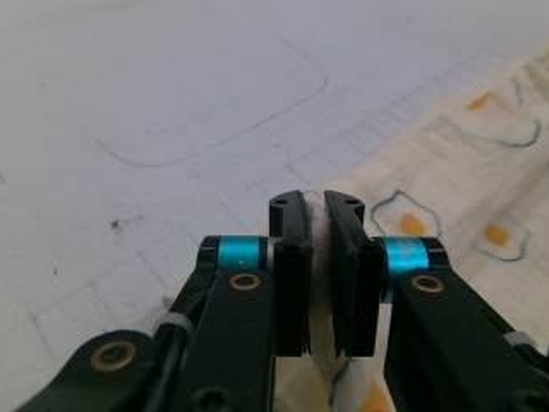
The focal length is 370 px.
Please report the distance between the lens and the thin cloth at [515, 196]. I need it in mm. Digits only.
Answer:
185
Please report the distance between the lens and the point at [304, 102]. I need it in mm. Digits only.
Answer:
220
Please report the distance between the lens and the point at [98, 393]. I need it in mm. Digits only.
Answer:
48
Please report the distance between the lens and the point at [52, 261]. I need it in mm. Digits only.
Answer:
139
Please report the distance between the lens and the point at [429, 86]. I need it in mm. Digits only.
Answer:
246
